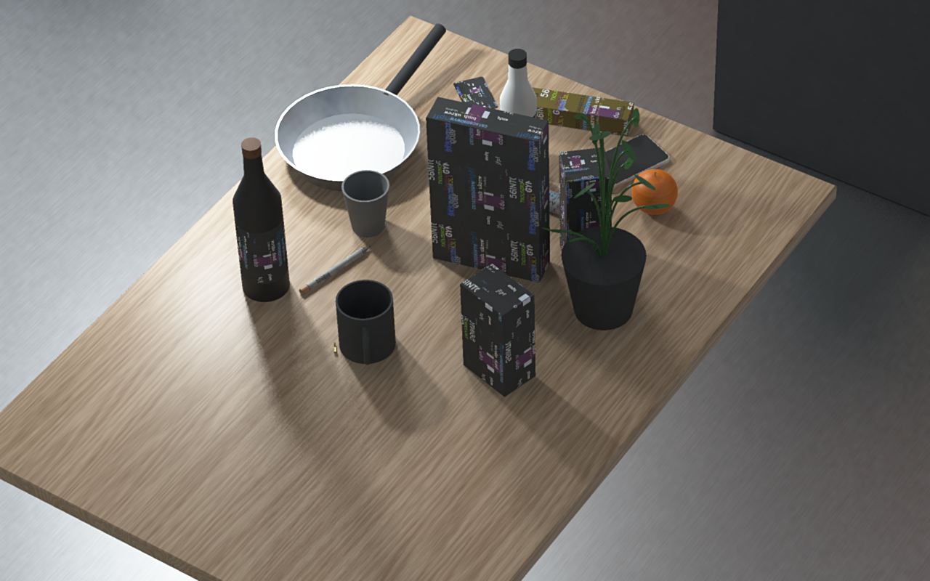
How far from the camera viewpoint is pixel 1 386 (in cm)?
571.1

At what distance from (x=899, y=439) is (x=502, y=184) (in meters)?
1.37

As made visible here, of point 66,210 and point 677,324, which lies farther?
point 66,210

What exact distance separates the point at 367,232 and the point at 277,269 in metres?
0.20

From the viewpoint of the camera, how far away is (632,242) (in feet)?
14.80

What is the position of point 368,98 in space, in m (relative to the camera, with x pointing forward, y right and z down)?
(4.906, -0.162, -0.323)

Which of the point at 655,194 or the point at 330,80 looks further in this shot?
the point at 330,80

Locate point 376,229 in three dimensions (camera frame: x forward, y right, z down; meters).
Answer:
(4.696, -0.142, -0.099)

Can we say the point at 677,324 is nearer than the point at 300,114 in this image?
Yes

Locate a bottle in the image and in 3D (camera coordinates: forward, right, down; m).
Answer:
[260,229], at (4.497, -0.316, -0.094)

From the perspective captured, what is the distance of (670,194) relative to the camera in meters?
4.68

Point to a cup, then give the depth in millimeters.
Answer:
(366, 201), 4637 millimeters

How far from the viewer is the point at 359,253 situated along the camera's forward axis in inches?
183.70

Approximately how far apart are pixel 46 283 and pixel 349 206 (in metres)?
1.42

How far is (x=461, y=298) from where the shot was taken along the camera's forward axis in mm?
4392

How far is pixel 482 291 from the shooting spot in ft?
14.30

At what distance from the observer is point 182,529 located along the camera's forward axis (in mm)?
4275

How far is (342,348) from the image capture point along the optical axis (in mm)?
4509

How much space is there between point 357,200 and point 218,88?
66.09 inches
